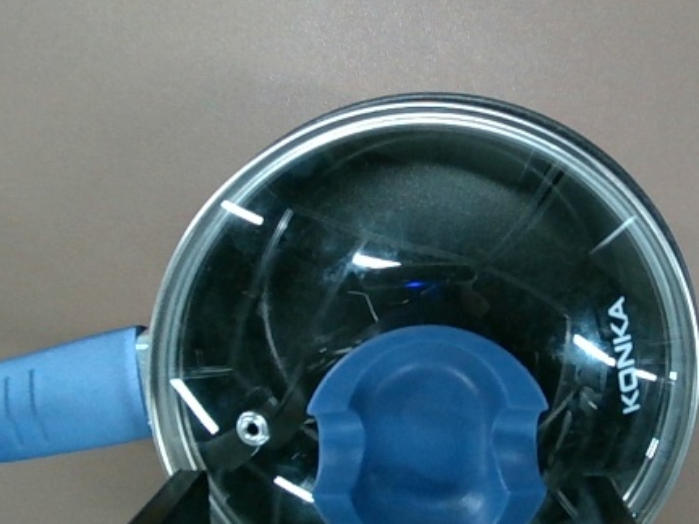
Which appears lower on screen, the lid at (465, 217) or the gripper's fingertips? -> The gripper's fingertips.
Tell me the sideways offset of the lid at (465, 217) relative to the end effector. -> Right by 1.9 cm.
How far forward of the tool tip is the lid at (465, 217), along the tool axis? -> 2.8 cm.
